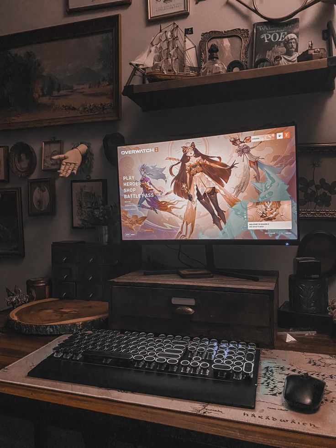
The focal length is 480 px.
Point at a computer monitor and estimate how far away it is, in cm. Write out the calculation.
Location: (212, 189)
Edge pixels: (120, 195), (296, 182)
Span in the image = sqrt((296 - 120)^2 + (195 - 182)^2) = 176 px
Real span: about 49.6 cm
Distance from the camera = focal length * real span / span in the image = 480 * 49.6 / 176 = 135.3 cm
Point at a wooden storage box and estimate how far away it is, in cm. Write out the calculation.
Location: (196, 306)
Edge pixels: (110, 301), (276, 312)
Span in the image = sqrt((276 - 110)^2 + (312 - 301)^2) = 166 px
Real span: about 42.1 cm
Distance from the camera = focal length * real span / span in the image = 480 * 42.1 / 166 = 121.7 cm
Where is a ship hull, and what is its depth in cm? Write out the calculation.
Location: (167, 76)
Edge pixels: (145, 76), (196, 75)
Span in the image = sqrt((196 - 145)^2 + (76 - 75)^2) = 51 px
Real span: about 15.2 cm
Distance from the camera = focal length * real span / span in the image = 480 * 15.2 / 51 = 143.1 cm
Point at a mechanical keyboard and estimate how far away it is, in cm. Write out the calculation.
Location: (157, 366)
Edge pixels: (33, 368), (256, 373)
Span in the image = sqrt((256 - 33)^2 + (373 - 368)^2) = 223 px
Real span: about 47.4 cm
Distance from the camera = focal length * real span / span in the image = 480 * 47.4 / 223 = 102.0 cm
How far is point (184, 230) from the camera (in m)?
1.388
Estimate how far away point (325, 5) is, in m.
1.458
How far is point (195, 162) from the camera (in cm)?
137.1
